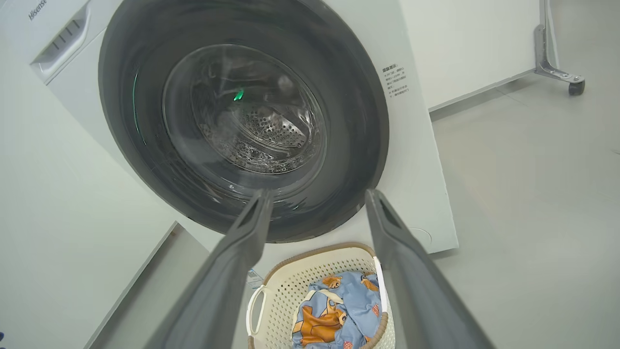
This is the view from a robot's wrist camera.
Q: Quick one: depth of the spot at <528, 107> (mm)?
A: 812 mm
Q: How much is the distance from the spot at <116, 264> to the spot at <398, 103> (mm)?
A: 1207 mm
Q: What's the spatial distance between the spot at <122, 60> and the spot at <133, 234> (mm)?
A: 992 mm
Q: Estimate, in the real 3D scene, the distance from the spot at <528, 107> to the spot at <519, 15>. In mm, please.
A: 312 mm
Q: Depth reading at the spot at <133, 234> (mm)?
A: 1065 mm
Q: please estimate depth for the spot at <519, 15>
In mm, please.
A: 762 mm
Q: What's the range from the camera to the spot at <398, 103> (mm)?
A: 359 mm
